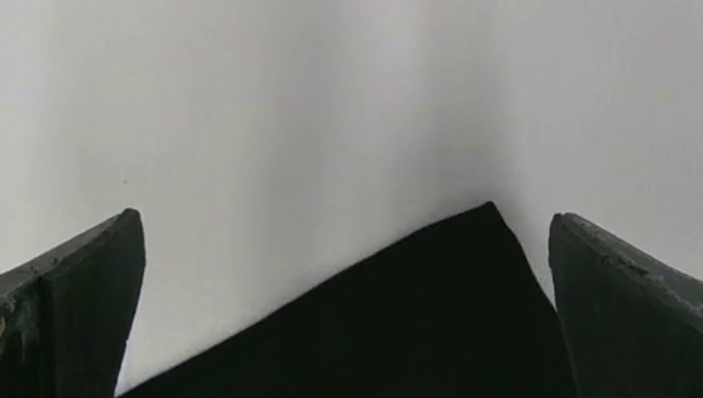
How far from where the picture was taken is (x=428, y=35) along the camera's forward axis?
22.4cm

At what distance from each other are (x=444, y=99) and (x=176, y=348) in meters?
0.119

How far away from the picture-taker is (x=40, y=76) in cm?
24.1

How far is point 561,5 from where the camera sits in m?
0.219

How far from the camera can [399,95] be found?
0.224 meters

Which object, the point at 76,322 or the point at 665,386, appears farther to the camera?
the point at 76,322

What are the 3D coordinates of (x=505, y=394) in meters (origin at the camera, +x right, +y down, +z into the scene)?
(0.047, 0.059, 0.215)

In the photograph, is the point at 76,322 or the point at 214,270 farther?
the point at 214,270

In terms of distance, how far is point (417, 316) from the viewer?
219mm

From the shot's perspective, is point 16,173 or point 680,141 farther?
point 16,173

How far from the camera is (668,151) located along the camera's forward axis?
8.35 inches

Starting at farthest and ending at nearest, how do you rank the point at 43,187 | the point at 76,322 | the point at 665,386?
the point at 43,187 > the point at 76,322 > the point at 665,386

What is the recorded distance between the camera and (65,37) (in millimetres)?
241

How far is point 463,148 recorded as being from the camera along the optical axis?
0.220 m

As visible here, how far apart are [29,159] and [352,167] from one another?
0.114 m

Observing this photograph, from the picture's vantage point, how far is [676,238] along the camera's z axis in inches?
8.30

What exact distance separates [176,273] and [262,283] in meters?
0.029

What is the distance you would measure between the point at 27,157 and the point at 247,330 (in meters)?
0.099

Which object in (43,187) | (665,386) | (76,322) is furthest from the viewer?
(43,187)

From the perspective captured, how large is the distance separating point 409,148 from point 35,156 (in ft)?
0.427

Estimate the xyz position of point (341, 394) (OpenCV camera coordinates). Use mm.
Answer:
(-3, 60, 221)

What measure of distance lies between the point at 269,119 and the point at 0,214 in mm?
100

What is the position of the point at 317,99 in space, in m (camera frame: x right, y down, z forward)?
(-0.011, -0.034, 0.228)
